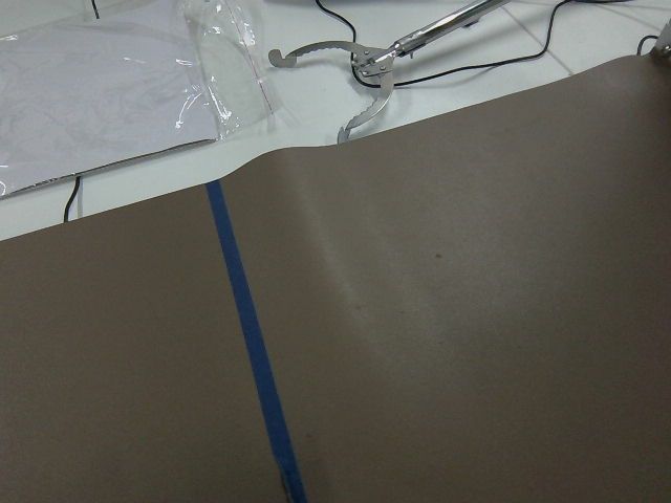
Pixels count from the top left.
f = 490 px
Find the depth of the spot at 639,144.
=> 344 mm
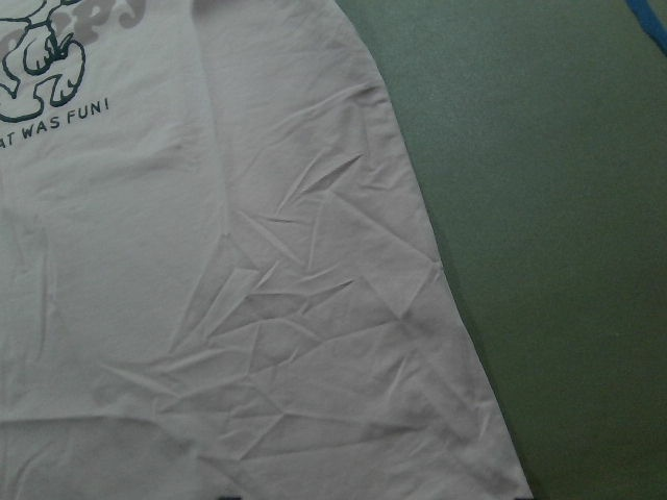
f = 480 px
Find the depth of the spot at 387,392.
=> 240 mm
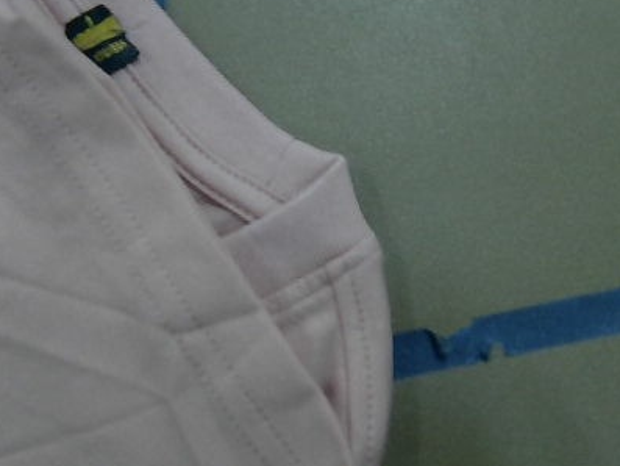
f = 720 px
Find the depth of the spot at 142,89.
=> 175 mm
